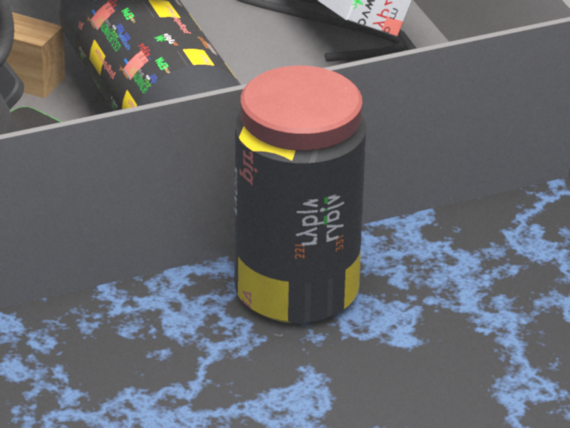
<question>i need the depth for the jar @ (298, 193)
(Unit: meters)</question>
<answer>1.34 meters</answer>
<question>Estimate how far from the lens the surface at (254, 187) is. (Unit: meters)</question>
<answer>1.35 meters</answer>
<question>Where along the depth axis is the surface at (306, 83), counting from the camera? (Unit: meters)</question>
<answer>1.36 meters</answer>
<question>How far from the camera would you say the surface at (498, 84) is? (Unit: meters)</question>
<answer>1.47 meters</answer>
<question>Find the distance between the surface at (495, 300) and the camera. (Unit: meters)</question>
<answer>1.43 meters</answer>
